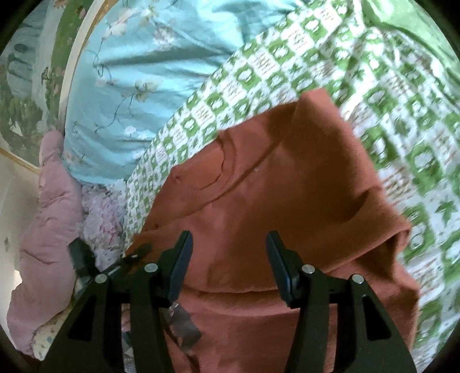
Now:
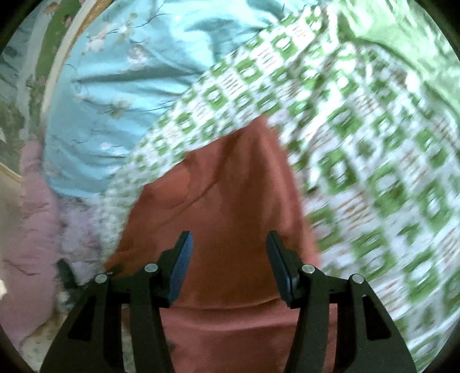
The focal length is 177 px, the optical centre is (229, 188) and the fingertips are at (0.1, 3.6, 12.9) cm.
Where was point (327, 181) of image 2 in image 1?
[369, 157]
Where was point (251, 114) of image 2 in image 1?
[286, 93]
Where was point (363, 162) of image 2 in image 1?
[401, 140]
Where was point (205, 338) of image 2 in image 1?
[237, 324]
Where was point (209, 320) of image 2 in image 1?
[243, 305]
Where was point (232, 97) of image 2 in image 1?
[265, 77]
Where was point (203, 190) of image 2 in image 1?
[238, 169]
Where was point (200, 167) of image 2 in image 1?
[234, 145]
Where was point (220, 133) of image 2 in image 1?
[254, 112]
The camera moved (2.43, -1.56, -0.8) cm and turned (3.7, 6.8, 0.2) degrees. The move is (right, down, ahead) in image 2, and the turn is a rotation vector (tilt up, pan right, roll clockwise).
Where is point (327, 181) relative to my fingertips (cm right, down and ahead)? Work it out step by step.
Same point in image 1: (369, 157)
Lens distortion: too large to triangulate
Depth: about 16.0 cm
Right of the camera: about 10.0 cm
Down from the camera: about -0.7 cm
Offset = (right, down, depth) - fingertips = (10.0, -0.7, 16.0) - (0.1, 3.6, 12.9) = (9.9, -4.3, 3.1) cm
Would closing now pinch that exact spot? no
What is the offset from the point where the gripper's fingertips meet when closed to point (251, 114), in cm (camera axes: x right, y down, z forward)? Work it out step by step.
Same point in image 1: (286, 93)
Lens distortion: too large to triangulate
Depth: about 25.4 cm
Right of the camera: about 3.4 cm
Down from the camera: about -11.4 cm
Offset = (right, down, depth) - fingertips = (3.4, -11.4, 25.4) - (0.1, 3.6, 12.9) = (3.3, -15.0, 12.5) cm
Would closing now pinch that exact spot? no
